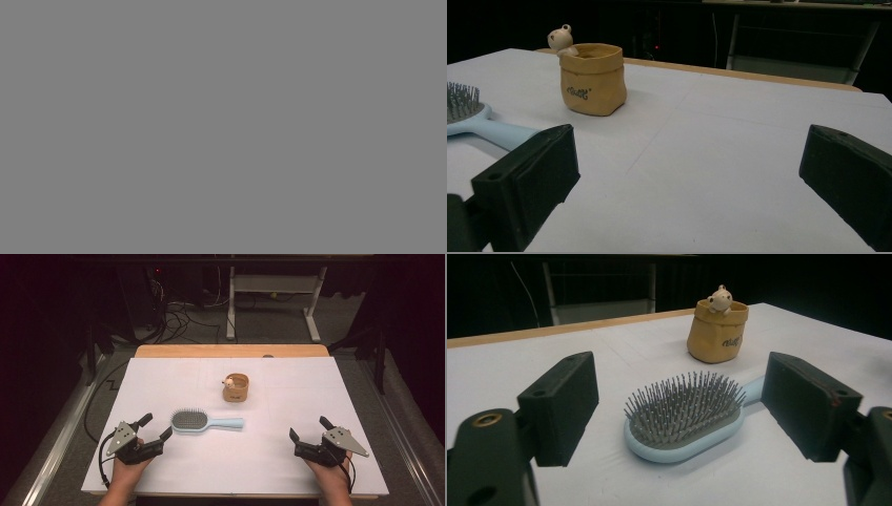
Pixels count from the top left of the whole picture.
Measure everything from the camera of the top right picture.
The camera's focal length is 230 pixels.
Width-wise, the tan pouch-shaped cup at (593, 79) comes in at 7.8 cm.
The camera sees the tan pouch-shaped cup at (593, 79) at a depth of 26.8 cm.
